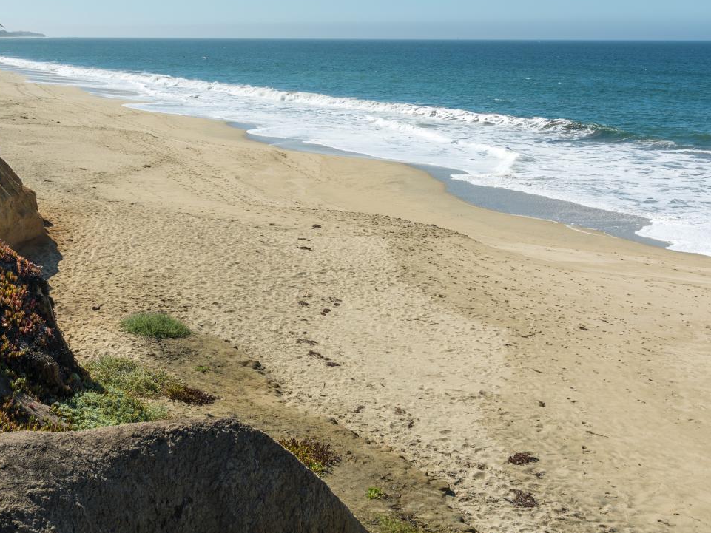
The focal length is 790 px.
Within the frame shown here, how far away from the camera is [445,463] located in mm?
10258

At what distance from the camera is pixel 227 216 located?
67.9ft

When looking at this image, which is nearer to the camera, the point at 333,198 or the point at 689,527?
the point at 689,527

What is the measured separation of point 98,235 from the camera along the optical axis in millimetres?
17852

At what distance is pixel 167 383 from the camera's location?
10972 mm

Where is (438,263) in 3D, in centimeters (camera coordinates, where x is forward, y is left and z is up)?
(1847, -185, 8)

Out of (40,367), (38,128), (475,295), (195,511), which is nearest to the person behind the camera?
(195,511)

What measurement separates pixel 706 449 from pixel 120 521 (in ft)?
30.3

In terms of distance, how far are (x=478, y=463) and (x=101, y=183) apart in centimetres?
1668

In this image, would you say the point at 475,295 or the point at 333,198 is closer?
the point at 475,295

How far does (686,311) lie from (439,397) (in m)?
7.19

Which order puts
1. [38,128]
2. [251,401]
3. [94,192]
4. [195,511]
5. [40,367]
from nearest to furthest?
[195,511]
[40,367]
[251,401]
[94,192]
[38,128]

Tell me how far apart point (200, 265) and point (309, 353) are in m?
4.37

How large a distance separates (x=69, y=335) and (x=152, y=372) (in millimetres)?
2039

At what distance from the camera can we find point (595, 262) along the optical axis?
2006 cm

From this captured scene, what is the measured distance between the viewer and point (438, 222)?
77.0 ft

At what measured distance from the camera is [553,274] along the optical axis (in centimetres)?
1866

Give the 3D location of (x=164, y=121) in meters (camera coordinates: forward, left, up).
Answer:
(41.75, 10.30, 7.84)

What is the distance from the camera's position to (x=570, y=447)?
36.0 ft

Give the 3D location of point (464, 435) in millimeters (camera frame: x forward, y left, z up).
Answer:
(10990, -1422, -2244)

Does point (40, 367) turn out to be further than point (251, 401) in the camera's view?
No

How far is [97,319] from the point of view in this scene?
514 inches

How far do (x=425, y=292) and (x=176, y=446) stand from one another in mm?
11730
